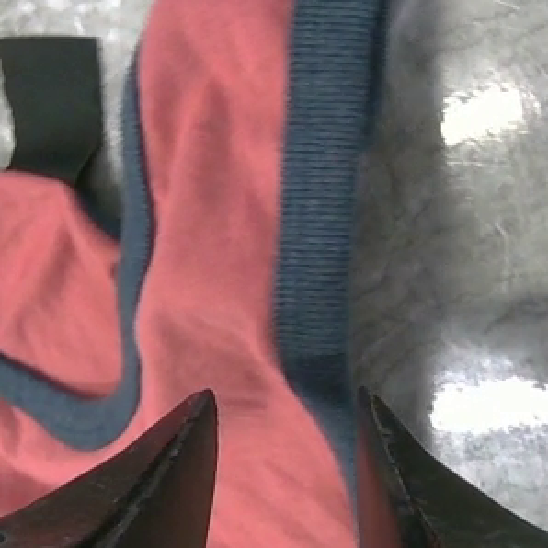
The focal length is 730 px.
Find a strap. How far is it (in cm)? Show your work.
Pixel: (50, 74)
Opposite edges: (46, 37), (52, 175)
Size in the image = sqrt((52 - 46)^2 + (175 - 37)^2) = 138 px
True size ≈ 3.9 cm
Depth = focal length * true size / size in the image = 730 * 3.9 / 138 = 20.6 cm
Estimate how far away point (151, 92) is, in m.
0.160
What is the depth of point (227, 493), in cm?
21.6
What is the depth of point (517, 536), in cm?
7.7
